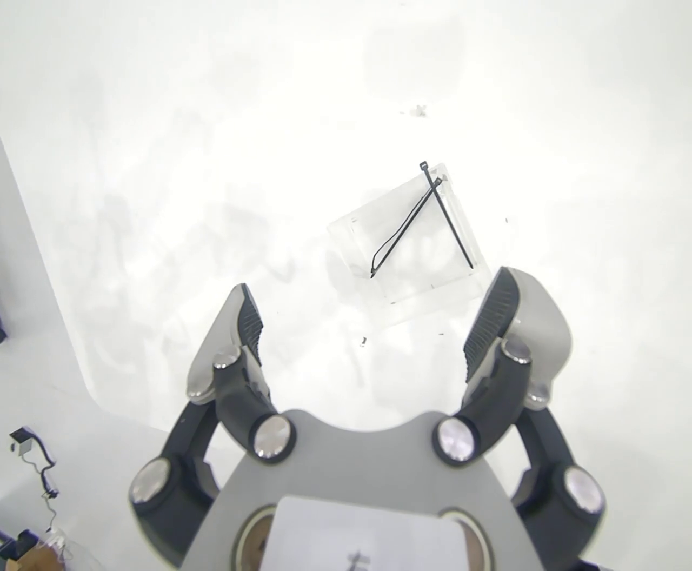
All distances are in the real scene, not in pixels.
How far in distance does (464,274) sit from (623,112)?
0.146 m

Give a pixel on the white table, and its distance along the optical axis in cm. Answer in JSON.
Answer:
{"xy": [217, 161], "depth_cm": 24.0}

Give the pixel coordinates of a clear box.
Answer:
(411, 283)

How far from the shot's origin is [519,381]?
2.72 inches

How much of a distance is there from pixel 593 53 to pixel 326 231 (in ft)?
0.735

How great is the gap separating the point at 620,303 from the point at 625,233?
5.3 centimetres

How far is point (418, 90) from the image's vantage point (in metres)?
0.184

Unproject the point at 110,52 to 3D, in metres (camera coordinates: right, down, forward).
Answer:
(-0.261, -0.218, 0.242)

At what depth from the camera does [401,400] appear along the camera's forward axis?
0.250 m

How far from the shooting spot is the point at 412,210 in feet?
0.667

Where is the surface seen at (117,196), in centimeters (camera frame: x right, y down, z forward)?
(-29.1, -8.3, 28.1)

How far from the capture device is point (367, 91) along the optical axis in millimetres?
193

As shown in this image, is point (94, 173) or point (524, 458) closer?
point (524, 458)

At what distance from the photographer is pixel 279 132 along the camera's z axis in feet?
0.715

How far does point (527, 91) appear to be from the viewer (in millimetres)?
168

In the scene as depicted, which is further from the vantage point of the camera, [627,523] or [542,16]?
[627,523]

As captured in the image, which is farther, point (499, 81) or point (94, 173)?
point (94, 173)

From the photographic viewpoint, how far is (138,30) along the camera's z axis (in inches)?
9.04

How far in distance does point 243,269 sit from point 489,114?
266 millimetres
